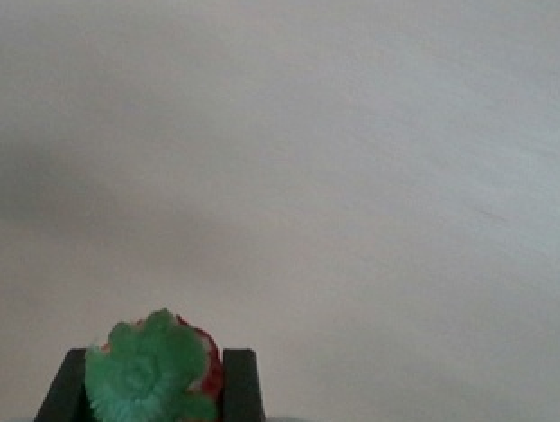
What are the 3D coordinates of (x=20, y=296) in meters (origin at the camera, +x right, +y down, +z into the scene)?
(-0.104, 0.034, 0.276)

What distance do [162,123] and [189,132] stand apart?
0.036ft

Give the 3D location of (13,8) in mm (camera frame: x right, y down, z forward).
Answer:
(-104, -78, 256)

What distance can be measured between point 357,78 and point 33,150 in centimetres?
12.9

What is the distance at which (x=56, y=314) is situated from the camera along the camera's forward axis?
278 millimetres

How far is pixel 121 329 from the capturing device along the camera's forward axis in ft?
0.474

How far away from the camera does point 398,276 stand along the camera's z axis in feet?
0.918

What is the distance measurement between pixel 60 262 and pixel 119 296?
1.08 inches

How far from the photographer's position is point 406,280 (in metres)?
0.280

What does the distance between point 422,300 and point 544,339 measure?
0.161ft

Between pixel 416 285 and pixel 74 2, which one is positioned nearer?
pixel 74 2

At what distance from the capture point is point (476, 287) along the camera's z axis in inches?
11.09

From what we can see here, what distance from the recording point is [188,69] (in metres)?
0.262

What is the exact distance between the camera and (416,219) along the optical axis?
276 mm

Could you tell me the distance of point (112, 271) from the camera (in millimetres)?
276

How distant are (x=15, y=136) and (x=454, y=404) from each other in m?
0.202

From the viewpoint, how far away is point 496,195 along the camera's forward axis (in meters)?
0.275

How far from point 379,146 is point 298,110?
0.034 m

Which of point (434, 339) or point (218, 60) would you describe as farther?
point (434, 339)

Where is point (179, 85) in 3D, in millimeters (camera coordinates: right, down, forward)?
(-39, -48, 264)
